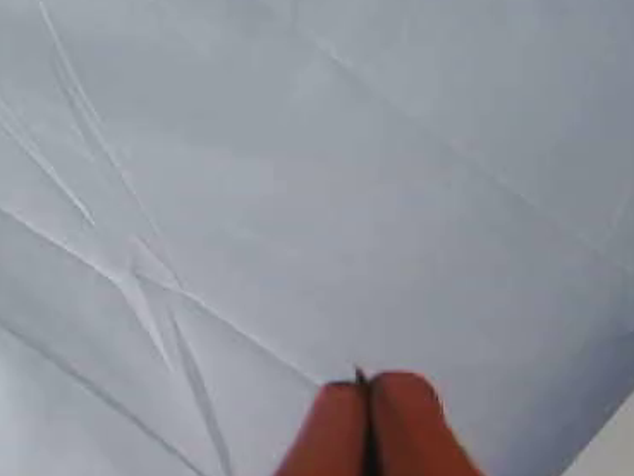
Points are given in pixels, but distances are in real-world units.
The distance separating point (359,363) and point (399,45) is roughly 27.1 centimeters.
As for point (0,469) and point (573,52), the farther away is point (0,469).
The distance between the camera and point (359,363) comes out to 73.4 centimeters.
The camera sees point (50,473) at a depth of 76.6 centimeters.
